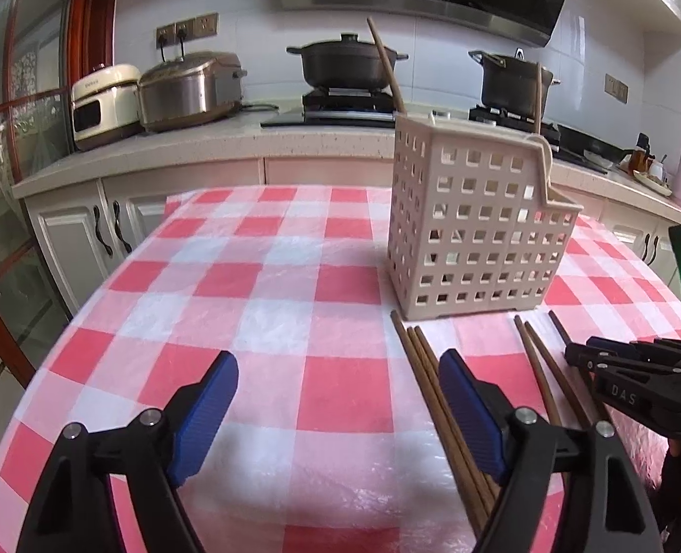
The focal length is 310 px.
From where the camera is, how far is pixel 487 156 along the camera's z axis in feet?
0.526

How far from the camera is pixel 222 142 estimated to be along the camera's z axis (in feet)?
1.451

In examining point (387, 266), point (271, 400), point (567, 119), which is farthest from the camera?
point (567, 119)

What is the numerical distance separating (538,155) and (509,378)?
0.155 metres

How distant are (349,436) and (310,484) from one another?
3.7 centimetres

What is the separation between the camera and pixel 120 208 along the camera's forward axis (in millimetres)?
525

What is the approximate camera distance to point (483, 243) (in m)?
0.198

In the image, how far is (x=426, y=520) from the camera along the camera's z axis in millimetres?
113

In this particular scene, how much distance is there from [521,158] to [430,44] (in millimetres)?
961

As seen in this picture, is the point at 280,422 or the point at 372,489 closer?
the point at 372,489

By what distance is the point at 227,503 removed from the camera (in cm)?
11.8

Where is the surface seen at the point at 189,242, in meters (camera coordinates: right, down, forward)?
(-0.184, -0.042, 0.340)

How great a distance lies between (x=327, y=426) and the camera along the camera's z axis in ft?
0.534

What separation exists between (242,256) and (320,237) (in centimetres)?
9.1

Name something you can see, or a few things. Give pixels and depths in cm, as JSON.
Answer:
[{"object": "kitchen counter", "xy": [240, 132], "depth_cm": 46.4}, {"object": "beige perforated utensil holder", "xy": [477, 226], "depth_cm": 19.0}, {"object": "rice cooker", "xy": [191, 88], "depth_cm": 56.7}, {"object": "white appliance", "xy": [105, 103], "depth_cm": 55.8}, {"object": "table", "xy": [290, 267], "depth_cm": 29.7}]

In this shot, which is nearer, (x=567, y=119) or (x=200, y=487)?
(x=200, y=487)

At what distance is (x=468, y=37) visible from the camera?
0.749m

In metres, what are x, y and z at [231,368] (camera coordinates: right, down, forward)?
(-0.043, 0.036, 0.111)
